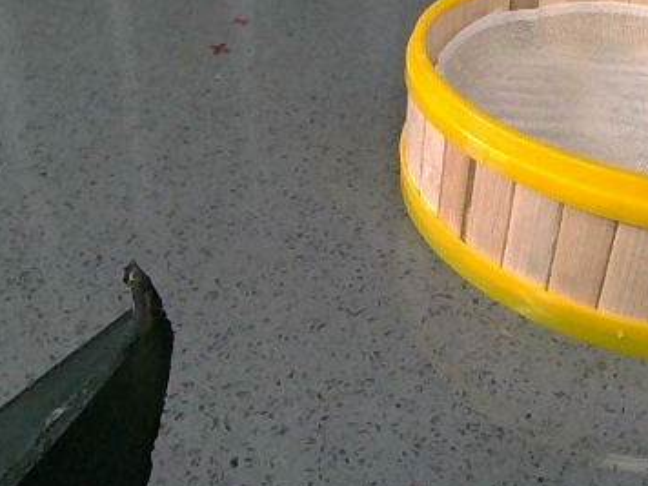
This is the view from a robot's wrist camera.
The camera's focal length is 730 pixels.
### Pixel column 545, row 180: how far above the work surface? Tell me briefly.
It's 58 mm up.

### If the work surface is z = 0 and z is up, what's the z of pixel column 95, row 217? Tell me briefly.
It's 0 mm up.

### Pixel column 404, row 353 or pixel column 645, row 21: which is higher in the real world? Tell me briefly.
Pixel column 645, row 21 is higher.

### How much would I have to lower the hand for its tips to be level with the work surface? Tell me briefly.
The tips are 107 mm up.

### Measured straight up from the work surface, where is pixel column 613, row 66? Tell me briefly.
Its height is 29 mm.

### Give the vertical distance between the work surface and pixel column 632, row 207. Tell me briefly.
Its height is 58 mm.

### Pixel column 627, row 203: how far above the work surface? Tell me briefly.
Its height is 59 mm.

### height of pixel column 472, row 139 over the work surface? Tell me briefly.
Its height is 59 mm.

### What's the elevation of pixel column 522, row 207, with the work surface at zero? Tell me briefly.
It's 43 mm up.

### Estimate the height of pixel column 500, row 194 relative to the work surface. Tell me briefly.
Its height is 44 mm.

